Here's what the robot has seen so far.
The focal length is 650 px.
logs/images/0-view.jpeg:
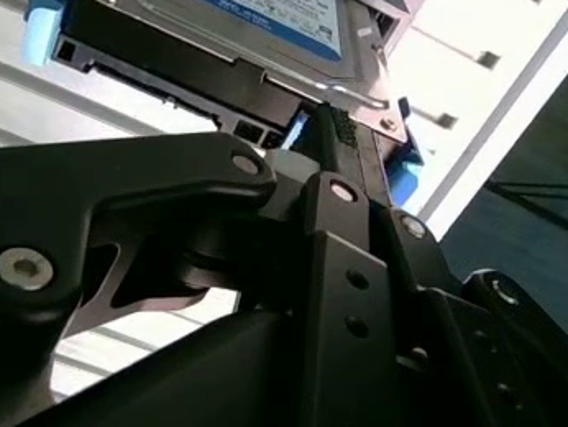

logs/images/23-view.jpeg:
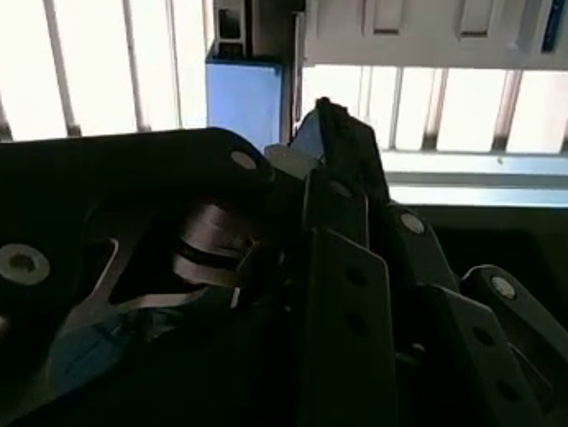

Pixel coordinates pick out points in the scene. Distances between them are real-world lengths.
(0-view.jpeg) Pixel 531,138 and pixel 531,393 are 123.4 cm apart.
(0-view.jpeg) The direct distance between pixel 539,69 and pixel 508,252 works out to 114.3 cm.
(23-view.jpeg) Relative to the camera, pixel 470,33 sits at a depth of 31.0 cm.
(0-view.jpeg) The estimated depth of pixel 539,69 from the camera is 33.6 cm.
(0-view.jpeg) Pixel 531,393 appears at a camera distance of 8.9 cm.
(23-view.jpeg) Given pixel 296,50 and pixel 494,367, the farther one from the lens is pixel 296,50.
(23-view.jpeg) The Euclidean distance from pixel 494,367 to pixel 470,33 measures 25.1 cm.
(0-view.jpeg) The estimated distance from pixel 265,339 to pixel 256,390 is 1.0 cm.
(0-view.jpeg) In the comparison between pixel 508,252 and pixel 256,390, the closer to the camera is pixel 256,390.
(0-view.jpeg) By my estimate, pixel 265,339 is 8.8 cm from the camera.
